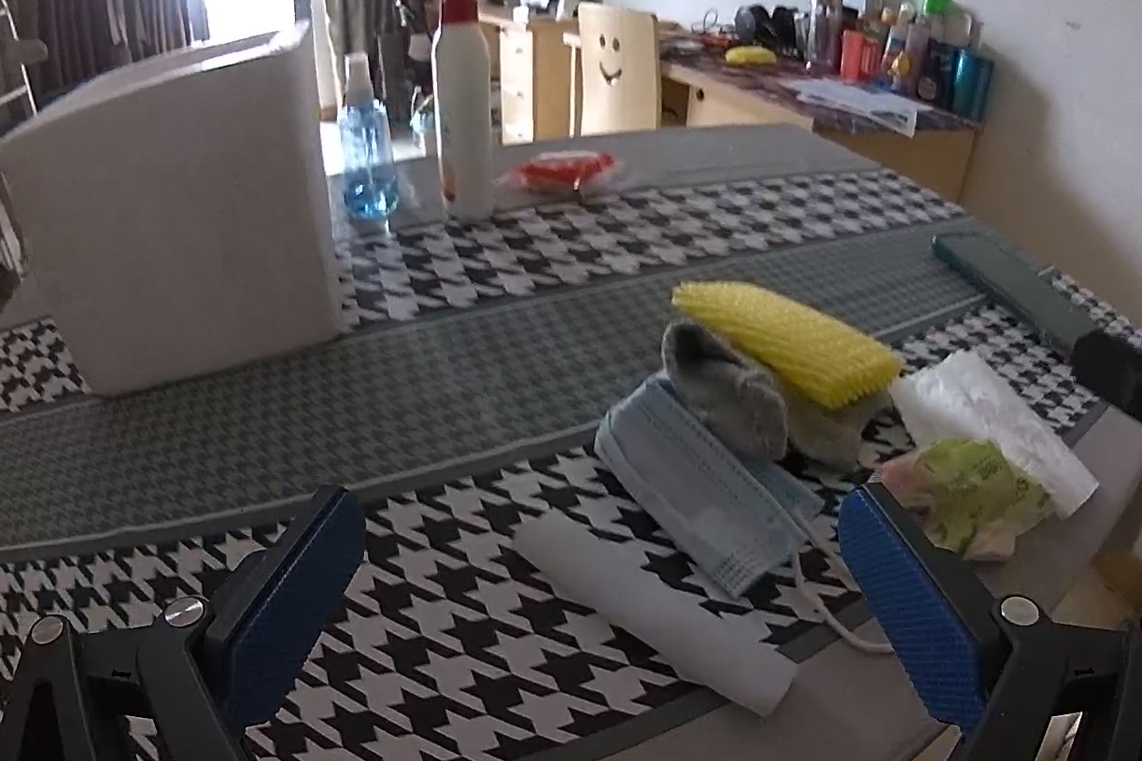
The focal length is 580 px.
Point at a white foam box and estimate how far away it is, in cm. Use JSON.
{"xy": [176, 204], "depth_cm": 21.1}
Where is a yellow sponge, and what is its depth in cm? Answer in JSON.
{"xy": [787, 337], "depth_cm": 25.4}
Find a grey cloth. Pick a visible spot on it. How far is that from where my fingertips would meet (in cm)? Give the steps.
Where the fingertips would meet: at (598, 471), depth ≈ 13.1 cm
Grey cloth: at (726, 386), depth ≈ 20.9 cm
Forward = object depth − fingertip depth = 20.9 − 13.1 = 7.8 cm
Right of the fingertips ≈ 4.7 cm
Down from the fingertips ≈ -1.1 cm
Distance = √(forward² + right² + down²) = √(7.8² + 4.7² + (-1.1)²) = 9.2 cm
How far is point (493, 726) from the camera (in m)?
0.143
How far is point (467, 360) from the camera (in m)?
0.288
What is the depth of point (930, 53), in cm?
101.0
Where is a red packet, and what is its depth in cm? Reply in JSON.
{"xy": [568, 170], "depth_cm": 45.4}
